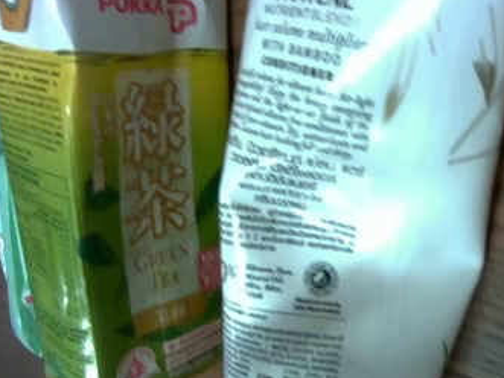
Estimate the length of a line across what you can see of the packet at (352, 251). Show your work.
Actual span ~ 6.4 cm
Endpoints: (221, 230), (480, 273)
Span in the image = sqrt((480 - 221)**2 + (273 - 230)**2) = 263 px
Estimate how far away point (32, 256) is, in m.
0.146
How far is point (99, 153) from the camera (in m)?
0.127
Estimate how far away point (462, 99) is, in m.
0.094
